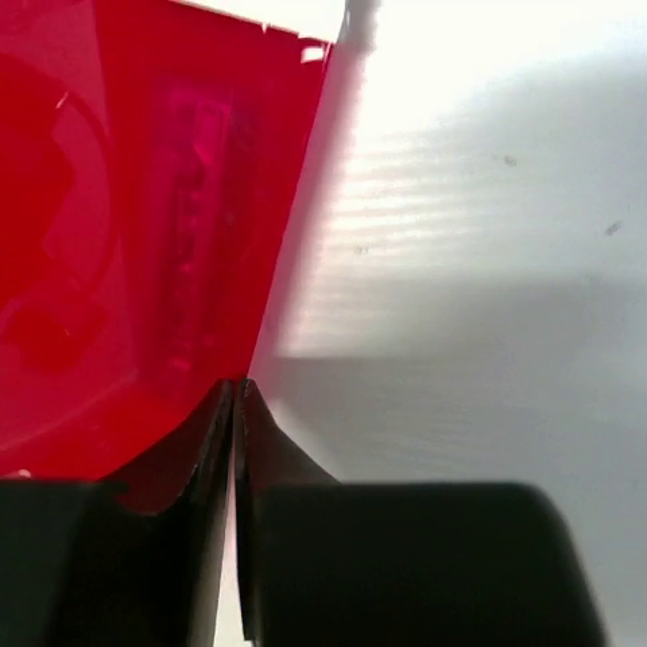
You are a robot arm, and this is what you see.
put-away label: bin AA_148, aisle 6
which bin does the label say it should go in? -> it should go in bin AA_148.
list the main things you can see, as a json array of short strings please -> ["shiny red plastic-looking item", "dark gripper jaws", "pale white-grey surface"]
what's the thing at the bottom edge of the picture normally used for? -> gripping and picking things up
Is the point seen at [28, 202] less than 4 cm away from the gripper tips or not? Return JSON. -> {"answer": false}
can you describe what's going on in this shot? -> a close-up view shows a shiny red, plastic-looking item on the left, lying on a pale white-grey surface. two dark gripper jaws come up from the bottom, with their tips together near the edge of the red item. light glares off the pale surface, and it has a few small specks on it.
